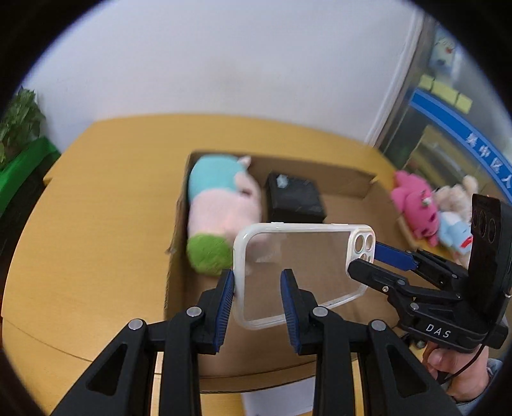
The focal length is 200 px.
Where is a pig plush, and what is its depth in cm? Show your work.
Position in the image: (224, 195)
Edge pixels: (189, 214), (261, 216)
Size in the image = √((261 − 189)² + (216 − 214)²) = 72 px
Actual size ≈ 9.0 cm
Distance from the camera = focal length × actual size / size in the image = 200 × 9.0 / 72 = 25.0 cm
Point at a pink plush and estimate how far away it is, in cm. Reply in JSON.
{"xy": [411, 197], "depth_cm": 43.5}
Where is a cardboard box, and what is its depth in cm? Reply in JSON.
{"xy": [253, 360], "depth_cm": 19.6}
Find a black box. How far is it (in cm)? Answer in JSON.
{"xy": [294, 200], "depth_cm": 33.4}
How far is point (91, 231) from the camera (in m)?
0.254
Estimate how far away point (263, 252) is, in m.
0.136
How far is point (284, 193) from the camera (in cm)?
33.9
